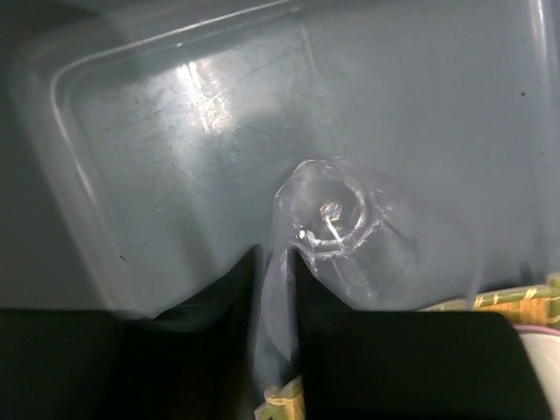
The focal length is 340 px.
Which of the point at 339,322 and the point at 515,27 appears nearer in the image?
the point at 339,322

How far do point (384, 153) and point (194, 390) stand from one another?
185 mm

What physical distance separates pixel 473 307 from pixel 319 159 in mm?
142

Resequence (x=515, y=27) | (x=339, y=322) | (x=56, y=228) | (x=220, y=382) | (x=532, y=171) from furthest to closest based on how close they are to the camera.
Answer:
(x=532, y=171) > (x=515, y=27) > (x=56, y=228) > (x=220, y=382) > (x=339, y=322)

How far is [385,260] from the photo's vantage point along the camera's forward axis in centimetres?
22.6

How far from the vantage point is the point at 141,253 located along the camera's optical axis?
204mm

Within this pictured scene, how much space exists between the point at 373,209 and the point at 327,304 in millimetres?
142

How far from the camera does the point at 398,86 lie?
0.677ft

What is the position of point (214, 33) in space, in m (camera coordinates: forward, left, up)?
(0.187, 0.040, 0.095)

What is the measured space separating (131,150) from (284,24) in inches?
4.37

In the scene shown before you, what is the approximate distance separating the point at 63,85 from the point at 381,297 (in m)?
0.227

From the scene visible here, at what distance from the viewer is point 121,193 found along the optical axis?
0.196m

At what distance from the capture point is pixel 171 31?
182mm

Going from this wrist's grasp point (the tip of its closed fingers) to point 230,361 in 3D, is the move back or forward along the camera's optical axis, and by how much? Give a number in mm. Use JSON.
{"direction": "back", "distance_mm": 80}

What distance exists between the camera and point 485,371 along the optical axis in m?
0.030

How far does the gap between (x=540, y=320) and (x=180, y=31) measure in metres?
0.291

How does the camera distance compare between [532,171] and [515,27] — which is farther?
[532,171]

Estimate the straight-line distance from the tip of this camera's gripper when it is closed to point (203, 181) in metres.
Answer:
0.076

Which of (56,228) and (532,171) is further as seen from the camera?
(532,171)

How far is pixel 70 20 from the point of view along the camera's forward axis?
0.164m

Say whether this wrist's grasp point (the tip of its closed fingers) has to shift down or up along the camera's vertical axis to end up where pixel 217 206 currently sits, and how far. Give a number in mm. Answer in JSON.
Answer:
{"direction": "up", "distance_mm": 20}

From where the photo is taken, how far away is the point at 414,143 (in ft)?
0.703

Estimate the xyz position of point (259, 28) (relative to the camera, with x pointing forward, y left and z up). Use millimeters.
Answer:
(189, 16, 99)

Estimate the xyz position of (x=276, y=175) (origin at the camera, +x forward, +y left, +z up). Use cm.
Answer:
(20.6, 0.7, 1.9)

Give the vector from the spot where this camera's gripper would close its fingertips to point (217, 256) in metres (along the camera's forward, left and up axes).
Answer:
(0.061, 0.037, -0.011)

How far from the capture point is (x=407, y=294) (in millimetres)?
232

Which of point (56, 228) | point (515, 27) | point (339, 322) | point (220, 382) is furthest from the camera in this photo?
point (515, 27)
